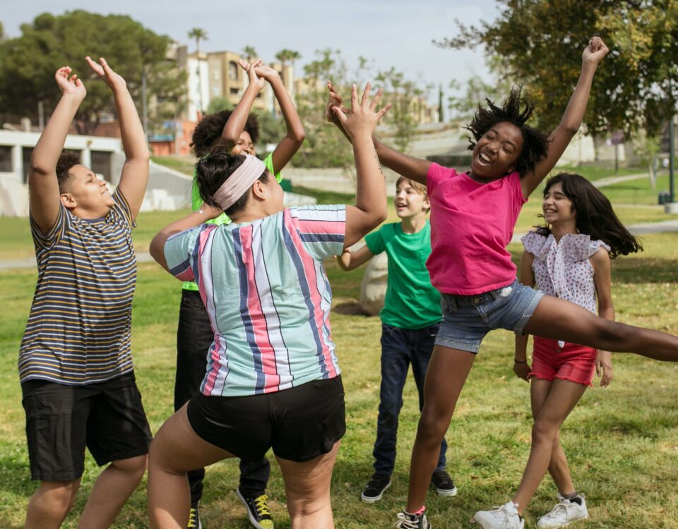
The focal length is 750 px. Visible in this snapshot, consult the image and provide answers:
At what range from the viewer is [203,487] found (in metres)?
4.86

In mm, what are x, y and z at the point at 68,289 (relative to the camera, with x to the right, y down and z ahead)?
(-1200, 111, 3326)

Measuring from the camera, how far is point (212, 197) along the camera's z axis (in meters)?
2.96

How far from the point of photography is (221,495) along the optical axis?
4742 mm

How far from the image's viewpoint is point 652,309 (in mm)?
9883

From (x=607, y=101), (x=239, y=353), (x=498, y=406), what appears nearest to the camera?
(x=239, y=353)

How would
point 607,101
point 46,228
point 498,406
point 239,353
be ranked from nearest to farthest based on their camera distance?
point 239,353 < point 46,228 < point 498,406 < point 607,101

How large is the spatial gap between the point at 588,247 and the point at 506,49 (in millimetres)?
11321

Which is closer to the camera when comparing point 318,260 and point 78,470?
point 318,260

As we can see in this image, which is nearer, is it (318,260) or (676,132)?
(318,260)

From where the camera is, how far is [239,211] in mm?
2939

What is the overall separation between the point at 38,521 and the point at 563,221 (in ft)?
10.2

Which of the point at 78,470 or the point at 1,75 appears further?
the point at 1,75

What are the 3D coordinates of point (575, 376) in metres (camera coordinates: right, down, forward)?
(1.25, 0.59, 3.98)

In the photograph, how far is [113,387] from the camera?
349 centimetres

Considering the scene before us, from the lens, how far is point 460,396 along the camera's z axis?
21.5 ft

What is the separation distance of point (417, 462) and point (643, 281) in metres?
9.74

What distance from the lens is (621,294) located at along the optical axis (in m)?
11.2

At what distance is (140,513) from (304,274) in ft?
8.11

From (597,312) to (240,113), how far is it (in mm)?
2266

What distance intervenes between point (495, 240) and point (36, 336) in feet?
7.02

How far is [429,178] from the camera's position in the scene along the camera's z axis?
12.6 ft

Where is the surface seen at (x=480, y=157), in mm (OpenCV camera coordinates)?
(694, -525, 3672)
